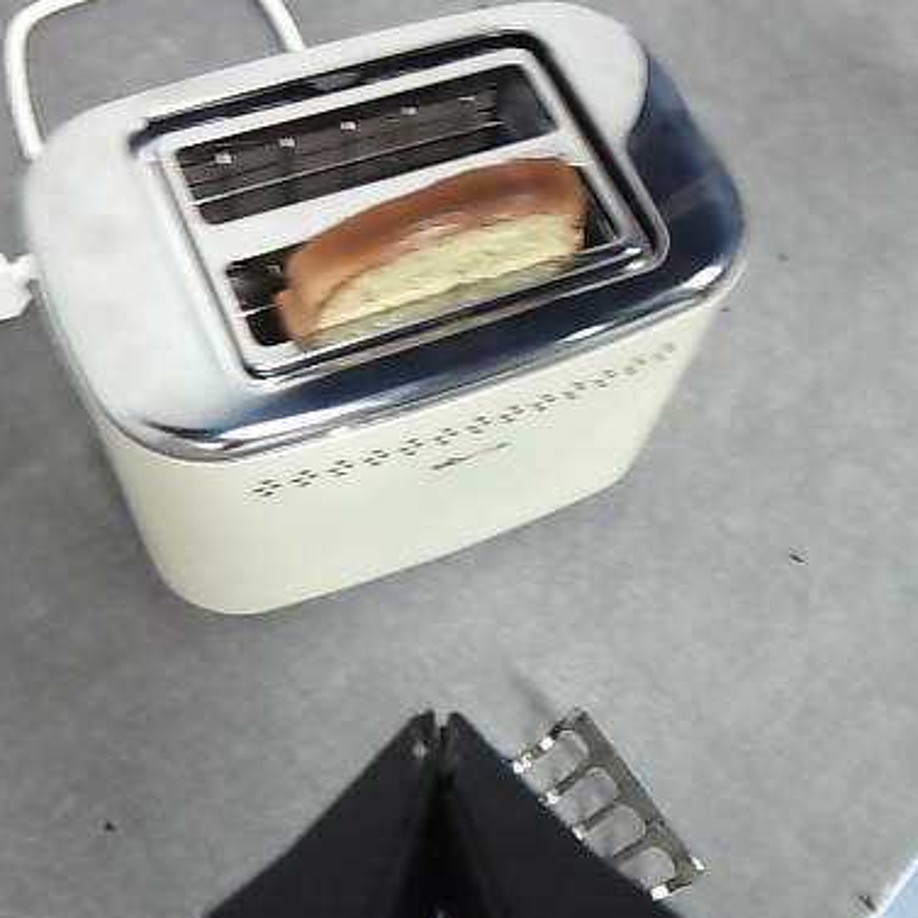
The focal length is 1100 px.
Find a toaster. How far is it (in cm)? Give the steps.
Location: (286, 471)
Endpoints: (51, 336), (709, 148)
Apparent span = √((709 - 51)² + (336 - 148)²) = 684 px
Actual span ≈ 25.0 cm
Distance = focal length · actual span / apparent span = 1100 · 25.0 / 684 = 40.2 cm
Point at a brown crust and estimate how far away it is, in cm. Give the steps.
Location: (524, 186)
Endpoints: (275, 300), (574, 169)
Apparent span = √((574 - 275)² + (300 - 169)²) = 326 px
Actual span ≈ 10.9 cm
Distance = focal length · actual span / apparent span = 1100 · 10.9 / 326 = 36.8 cm
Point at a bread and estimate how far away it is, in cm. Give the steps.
Location: (485, 227)
Endpoints: (278, 294), (582, 199)
Apparent span = √((582 - 278)² + (294 - 199)²) = 318 px
Actual span ≈ 10.7 cm
Distance = focal length · actual span / apparent span = 1100 · 10.7 / 318 = 37.0 cm
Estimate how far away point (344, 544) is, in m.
0.45
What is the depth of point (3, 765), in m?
0.48
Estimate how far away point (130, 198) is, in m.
0.38
